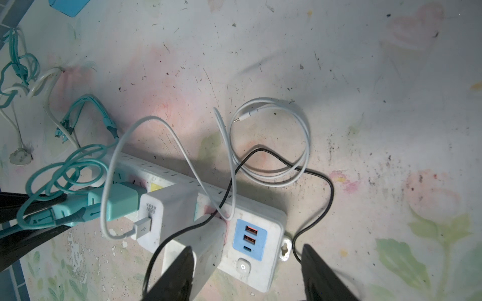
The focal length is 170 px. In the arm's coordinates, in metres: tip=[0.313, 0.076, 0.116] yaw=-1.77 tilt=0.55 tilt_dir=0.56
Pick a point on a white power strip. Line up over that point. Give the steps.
White power strip: at (251, 269)
Going straight down, the gripper lands at: (280, 197)
Gap right in the image ≈ -0.021 m
Gap up in the image ≈ -0.062 m
Image right, in the arm's axes = (cos(yaw), sin(yaw)) = (cos(-1.77), sin(-1.77)) = (-0.198, -0.980)
Image up, in the arm's axes = (-sin(yaw), cos(yaw)) = (0.980, -0.198)
Move = gap right × image right + gap up × image up = -0.021 × (-0.198, -0.980) + (-0.062) × (0.980, -0.198) = (-0.057, 0.033) m
Goal = tip + move = (0.313, 0.076) + (-0.057, 0.033) = (0.256, 0.109) m
Distance to move = √((-0.057)² + 0.033²) = 0.066 m
Lined up before the move (within 0.02 m)? 0.066 ≥ 0.02, so no
